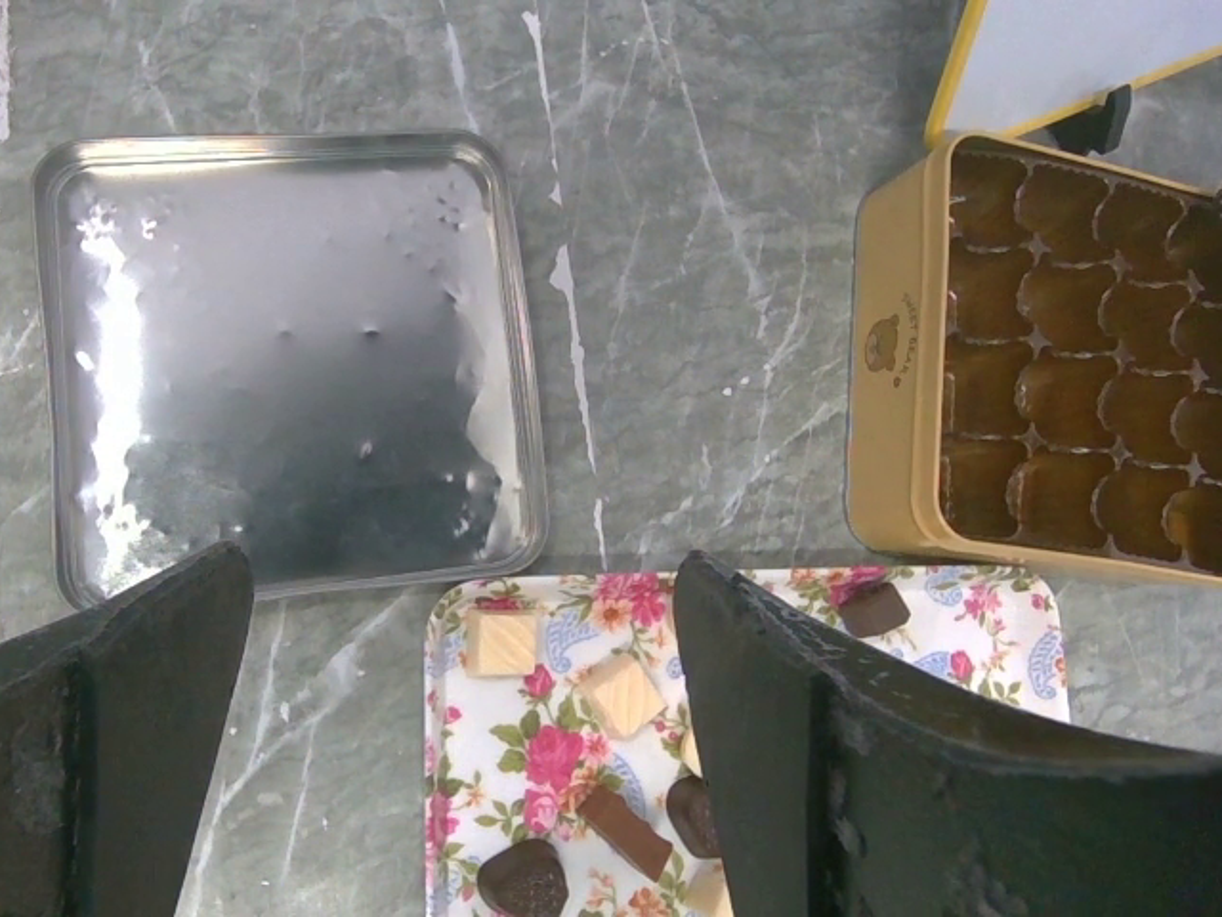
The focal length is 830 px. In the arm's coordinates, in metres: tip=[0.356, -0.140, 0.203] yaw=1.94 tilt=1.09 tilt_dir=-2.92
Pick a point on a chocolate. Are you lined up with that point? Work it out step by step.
Chocolate: at (520, 874)
Going straight down, the gripper lands at: (355, 589)
Offset right in the picture ≈ 0.067 m
Offset up in the picture ≈ -0.109 m
Picture right, in the arm's axes = (cos(yaw), sin(yaw)) = (cos(1.94), sin(1.94)) = (-0.361, 0.933)
Picture up, in the arm's axes = (-sin(yaw), cos(yaw)) = (-0.933, -0.361)
Move = offset right × picture right + offset up × picture up = 0.067 × (-0.361, 0.933) + (-0.109) × (-0.933, -0.361) = (0.078, 0.102) m
Target = tip + move = (0.356, -0.140) + (0.078, 0.102) = (0.434, -0.038) m
Distance to move = √(0.078² + 0.102²) = 0.128 m
Lined up (within 0.02 m)? 0.128 ≥ 0.02, so no
